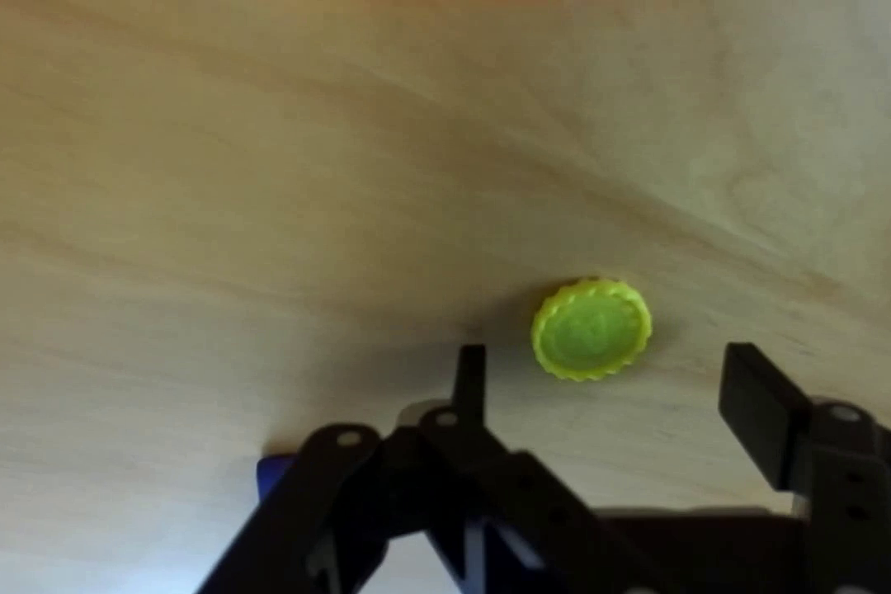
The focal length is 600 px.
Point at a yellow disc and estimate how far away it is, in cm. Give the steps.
Pixel: (591, 327)
Edges: (534, 348), (647, 310)
Span in pixels = √((647 - 534)² + (348 - 310)²) = 119 px
Real span ≈ 3.1 cm
Depth = focal length · real span / span in pixels = 600 · 3.1 / 119 = 15.6 cm
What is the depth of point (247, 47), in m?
0.11
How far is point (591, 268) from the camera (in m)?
0.15
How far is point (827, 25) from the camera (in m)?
0.12
